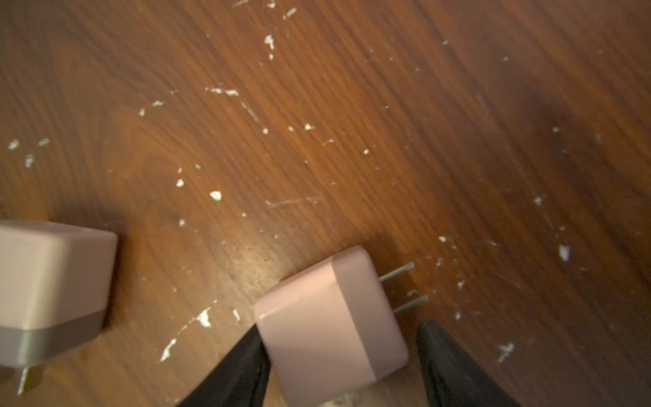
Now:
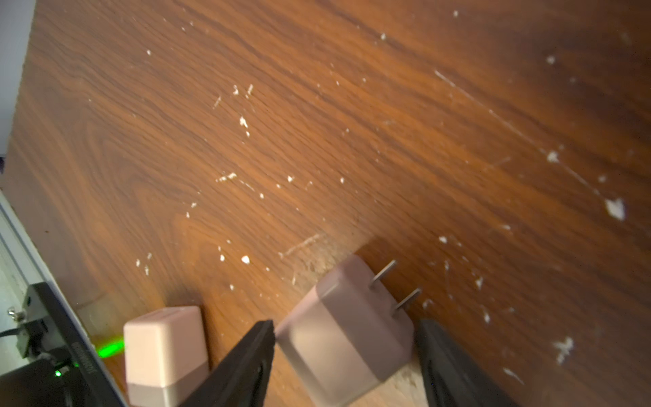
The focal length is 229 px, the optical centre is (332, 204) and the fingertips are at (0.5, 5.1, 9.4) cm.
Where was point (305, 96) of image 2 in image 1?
[354, 53]
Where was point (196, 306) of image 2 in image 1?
[112, 233]
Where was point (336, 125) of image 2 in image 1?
[377, 97]
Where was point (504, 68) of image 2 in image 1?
[526, 119]
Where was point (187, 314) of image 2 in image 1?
[100, 239]
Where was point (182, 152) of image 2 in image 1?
[164, 33]
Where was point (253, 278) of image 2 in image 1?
[219, 221]
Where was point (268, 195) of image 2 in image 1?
[273, 133]
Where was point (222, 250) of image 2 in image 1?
[184, 174]
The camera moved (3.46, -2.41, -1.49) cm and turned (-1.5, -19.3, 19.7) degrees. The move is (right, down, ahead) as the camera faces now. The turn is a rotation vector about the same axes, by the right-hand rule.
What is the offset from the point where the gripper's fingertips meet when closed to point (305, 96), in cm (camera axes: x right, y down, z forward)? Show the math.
In image 1: (354, 53)
Lens distortion: small
Without the rotation = (354, 53) rotated by (1.5, 19.3, -19.7) degrees = (377, 24)
Shift in x = 377 - 305 = 72 px
Pixels from centre = 377 - 332 = 45 px
Depth = (focal length * move right - pixels from centre * move ahead) / shift = (229 * 3.46 - 45 * (-1.49)) / 72 = (792.34 - (-67.05)) / 72 = 859.39 / 72 = 11.9 cm
Right of the camera ~ -1.4 cm
Down from the camera ~ -5.2 cm
Offset = (right, down, depth) - fingertips = (-1.4, -5.2, 11.9) - (0.5, 5.1, 9.4) = (-1.9, -10.3, 2.5) cm
Between the fingers? no
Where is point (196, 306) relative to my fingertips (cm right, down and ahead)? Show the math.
In image 1: (112, 233)
Lens distortion: small
Without the rotation = (112, 233) rotated by (1.5, 19.3, -19.7) degrees = (243, 268)
Shift in x = 243 - 196 = 47 px
Pixels from centre = 243 - 332 = -89 px
Depth = (focal length * move right - pixels from centre * move ahead) / shift = (229 * 3.46 - (-89) * (-1.49)) / 47 = (792.34 - 132.61) / 47 = 659.73 / 47 = 14.0 cm
Right of the camera ~ -8.4 cm
Down from the camera ~ 5.8 cm
Offset = (right, down, depth) - fingertips = (-8.4, 5.8, 14.0) - (0.5, 5.1, 9.4) = (-8.9, 0.7, 4.6) cm
Between the fingers? no
